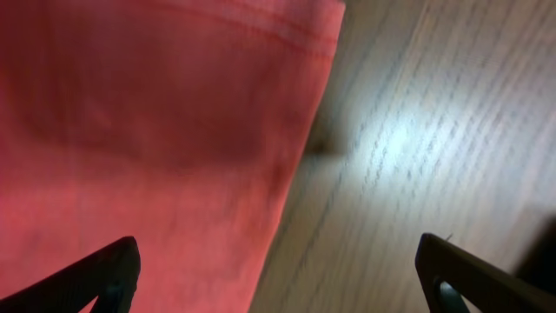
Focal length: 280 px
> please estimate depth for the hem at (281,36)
10.7 centimeters
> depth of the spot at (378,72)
11.3 centimeters
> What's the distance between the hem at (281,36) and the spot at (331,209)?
8.3 centimeters
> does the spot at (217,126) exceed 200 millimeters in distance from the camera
No
